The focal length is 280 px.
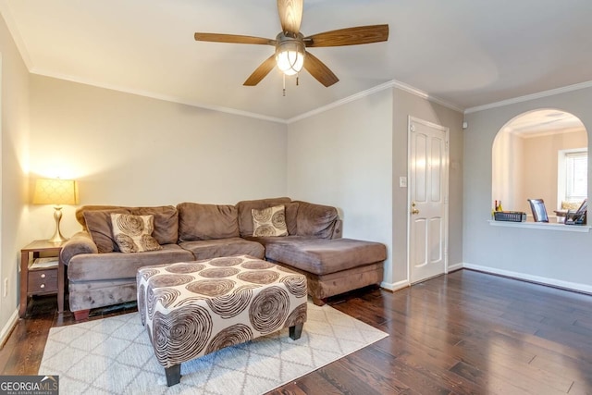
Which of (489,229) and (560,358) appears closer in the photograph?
(560,358)

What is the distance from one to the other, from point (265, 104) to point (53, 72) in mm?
2464

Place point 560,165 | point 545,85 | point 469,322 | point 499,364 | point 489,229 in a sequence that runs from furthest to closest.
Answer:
point 560,165 > point 489,229 > point 545,85 > point 469,322 > point 499,364

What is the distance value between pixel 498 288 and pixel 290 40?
143 inches

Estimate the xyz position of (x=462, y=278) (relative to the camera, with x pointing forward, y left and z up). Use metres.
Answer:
(3.82, -2.23, -1.09)

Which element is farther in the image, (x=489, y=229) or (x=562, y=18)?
(x=489, y=229)

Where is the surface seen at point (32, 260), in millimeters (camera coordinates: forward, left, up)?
(2848, 2636, -630)

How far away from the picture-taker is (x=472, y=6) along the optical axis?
199 centimetres

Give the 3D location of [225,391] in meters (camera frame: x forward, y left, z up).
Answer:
(1.59, 0.40, -1.09)

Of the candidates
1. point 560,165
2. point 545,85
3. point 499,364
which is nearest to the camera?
point 499,364

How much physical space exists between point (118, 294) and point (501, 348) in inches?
127

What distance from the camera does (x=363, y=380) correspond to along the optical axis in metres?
1.70

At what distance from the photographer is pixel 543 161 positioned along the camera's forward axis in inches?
226

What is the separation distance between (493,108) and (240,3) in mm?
3828

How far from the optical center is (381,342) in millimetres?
2146

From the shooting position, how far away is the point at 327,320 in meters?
2.52

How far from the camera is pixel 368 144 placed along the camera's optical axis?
11.8 feet

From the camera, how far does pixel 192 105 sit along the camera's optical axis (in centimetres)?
412

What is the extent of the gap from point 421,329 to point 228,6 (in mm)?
2898

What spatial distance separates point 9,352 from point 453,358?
9.96 ft

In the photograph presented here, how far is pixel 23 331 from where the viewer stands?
2256 mm

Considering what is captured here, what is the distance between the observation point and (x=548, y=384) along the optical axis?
5.54 ft

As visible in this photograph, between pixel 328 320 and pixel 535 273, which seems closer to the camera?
pixel 328 320
